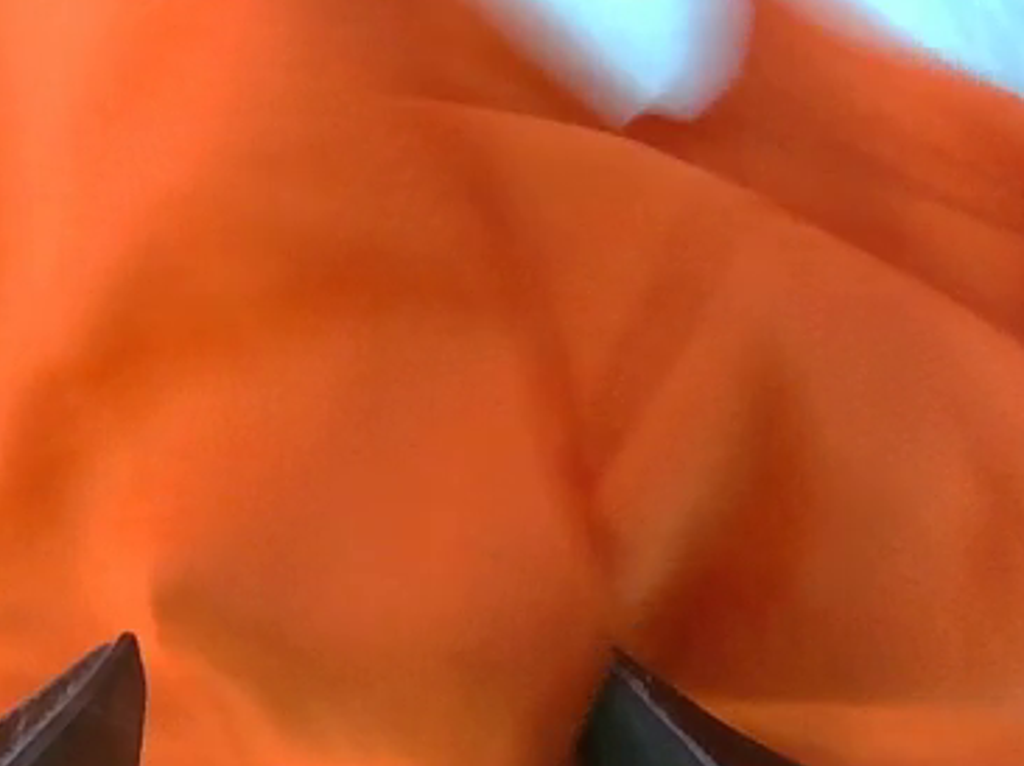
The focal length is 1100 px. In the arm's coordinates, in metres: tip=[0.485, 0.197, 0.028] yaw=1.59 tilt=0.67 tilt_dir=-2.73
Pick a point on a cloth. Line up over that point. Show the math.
Cloth: pixel (79, 250)
Where the gripper would land: (355, 672)
Error right in the picture ≈ -0.038 m
Error up in the picture ≈ 0.057 m
Picture right, in the arm's axes = (cos(yaw), sin(yaw)) = (cos(1.59), sin(1.59)) = (-0.019, 1.000)
Picture up, in the arm's axes = (-sin(yaw), cos(yaw)) = (-1.000, -0.019)
Move = error right × picture right + error up × picture up = -0.038 × (-0.019, 1.000) + 0.057 × (-1.000, -0.019) = (-0.056, -0.039) m
New position = tip + move = (0.485, 0.197) + (-0.056, -0.039) = (0.429, 0.158) m
Length of the move = √((-0.056)² + (-0.039)²) = 0.068 m
Lined up before moving (within 0.02 m)? 0.068 ≥ 0.02, so no
